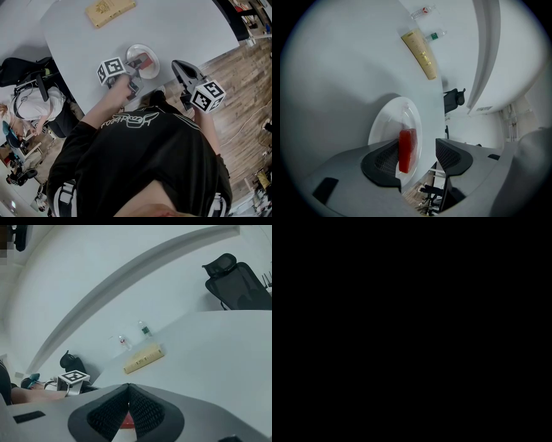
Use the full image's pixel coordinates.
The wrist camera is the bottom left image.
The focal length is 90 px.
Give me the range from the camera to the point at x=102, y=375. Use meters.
Roughly 0.710 m
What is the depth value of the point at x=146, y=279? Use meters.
Roughly 0.925 m
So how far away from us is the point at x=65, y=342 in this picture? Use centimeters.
Roughly 112.3 cm
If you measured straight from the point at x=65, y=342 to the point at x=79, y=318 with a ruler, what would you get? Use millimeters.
Roughly 422 mm
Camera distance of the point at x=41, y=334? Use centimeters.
Roughly 99.6 cm
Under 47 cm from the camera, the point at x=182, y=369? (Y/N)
Y
